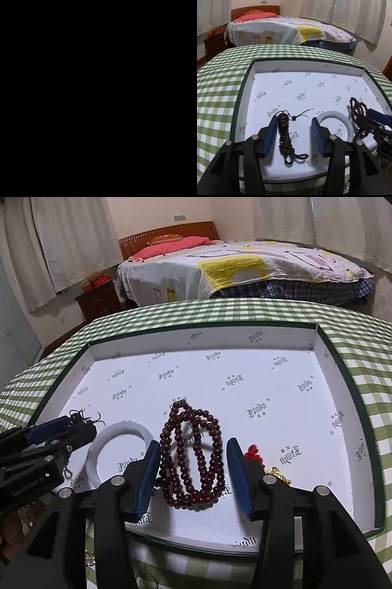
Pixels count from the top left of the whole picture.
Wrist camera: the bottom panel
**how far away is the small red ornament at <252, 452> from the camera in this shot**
12.0 centimeters

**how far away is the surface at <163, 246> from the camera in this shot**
151.0 centimeters

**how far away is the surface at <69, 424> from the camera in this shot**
16.2 centimeters

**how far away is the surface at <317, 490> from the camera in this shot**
6.1 centimeters

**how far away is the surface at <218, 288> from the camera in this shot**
41.1 centimeters

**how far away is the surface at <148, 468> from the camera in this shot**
8.8 centimeters

